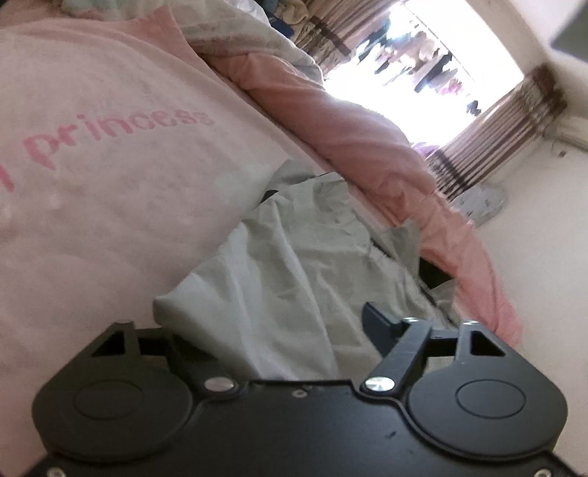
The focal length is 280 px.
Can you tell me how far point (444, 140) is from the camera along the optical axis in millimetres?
2152

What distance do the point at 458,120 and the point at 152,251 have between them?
3.027 m

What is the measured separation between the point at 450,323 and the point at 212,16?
0.722 m

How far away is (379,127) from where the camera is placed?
0.553 metres

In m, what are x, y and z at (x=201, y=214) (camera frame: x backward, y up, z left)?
(-0.187, 0.017, 0.070)

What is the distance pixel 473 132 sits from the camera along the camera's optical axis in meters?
1.928

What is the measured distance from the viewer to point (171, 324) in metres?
0.079

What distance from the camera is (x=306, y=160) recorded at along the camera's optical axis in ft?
1.445

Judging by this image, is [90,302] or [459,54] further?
[459,54]

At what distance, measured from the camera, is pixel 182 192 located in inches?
7.27

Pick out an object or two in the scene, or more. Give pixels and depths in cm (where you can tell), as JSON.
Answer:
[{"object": "jacket", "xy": [276, 294]}, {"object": "pink bedsheet", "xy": [92, 220], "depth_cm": 11.8}]

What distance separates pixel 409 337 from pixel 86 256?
0.487ft

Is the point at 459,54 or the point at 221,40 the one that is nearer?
the point at 221,40

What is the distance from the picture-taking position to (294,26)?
1.650m

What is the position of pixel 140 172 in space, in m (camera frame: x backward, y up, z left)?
(-0.164, 0.046, 0.112)

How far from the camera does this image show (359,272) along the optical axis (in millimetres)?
246

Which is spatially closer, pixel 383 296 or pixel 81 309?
pixel 81 309

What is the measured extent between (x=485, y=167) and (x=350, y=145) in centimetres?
228.7
